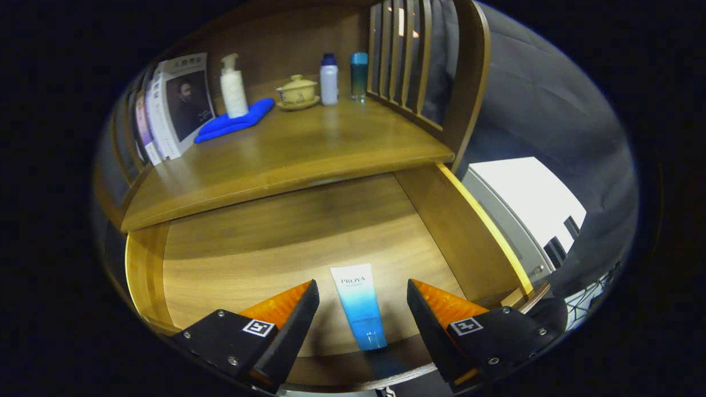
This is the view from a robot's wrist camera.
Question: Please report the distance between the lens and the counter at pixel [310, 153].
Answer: Estimated at 189 mm.

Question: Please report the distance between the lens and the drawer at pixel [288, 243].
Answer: Estimated at 246 mm.

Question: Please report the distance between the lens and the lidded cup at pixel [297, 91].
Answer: Estimated at 278 mm.

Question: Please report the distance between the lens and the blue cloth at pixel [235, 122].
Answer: Estimated at 254 mm.

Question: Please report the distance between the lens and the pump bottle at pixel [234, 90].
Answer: Estimated at 243 mm.

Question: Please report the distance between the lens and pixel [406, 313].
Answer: Estimated at 172 mm.

